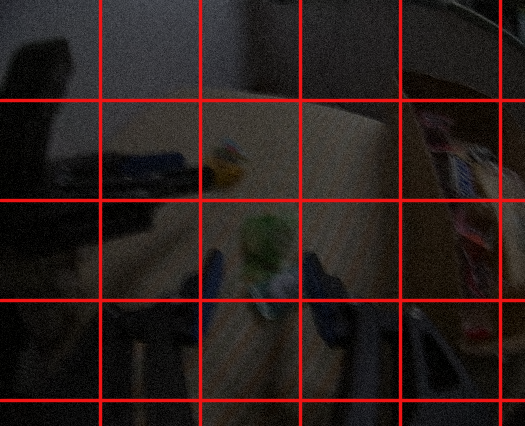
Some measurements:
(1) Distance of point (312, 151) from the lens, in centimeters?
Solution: About 19 centimeters.
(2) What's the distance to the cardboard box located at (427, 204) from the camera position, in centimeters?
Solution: About 10 centimeters.
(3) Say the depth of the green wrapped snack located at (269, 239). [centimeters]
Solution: About 15 centimeters.
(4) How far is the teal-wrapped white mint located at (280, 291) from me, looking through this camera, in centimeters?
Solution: About 13 centimeters.
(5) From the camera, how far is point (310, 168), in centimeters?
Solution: About 18 centimeters.
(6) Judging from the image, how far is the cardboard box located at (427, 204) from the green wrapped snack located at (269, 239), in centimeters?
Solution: About 10 centimeters.
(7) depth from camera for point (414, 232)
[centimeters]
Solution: About 12 centimeters.
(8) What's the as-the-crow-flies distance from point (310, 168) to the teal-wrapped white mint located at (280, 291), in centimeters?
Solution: About 11 centimeters.
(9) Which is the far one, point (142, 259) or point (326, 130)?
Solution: Point (326, 130).
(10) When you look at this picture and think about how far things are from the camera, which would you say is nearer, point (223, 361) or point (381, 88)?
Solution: Point (223, 361).
